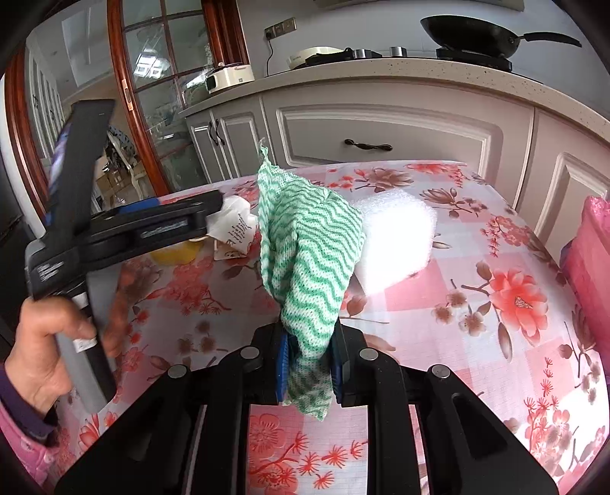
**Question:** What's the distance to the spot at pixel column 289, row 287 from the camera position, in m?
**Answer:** 0.100 metres

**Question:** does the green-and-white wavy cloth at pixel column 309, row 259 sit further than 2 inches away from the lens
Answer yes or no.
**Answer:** Yes

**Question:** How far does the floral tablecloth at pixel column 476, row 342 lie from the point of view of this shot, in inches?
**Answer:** 5.2 inches

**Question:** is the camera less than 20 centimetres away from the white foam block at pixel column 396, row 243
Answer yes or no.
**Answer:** Yes

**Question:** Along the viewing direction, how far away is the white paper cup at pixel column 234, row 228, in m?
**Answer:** 0.232 metres

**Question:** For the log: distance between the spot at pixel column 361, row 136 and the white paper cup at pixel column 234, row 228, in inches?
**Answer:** 16.8 inches

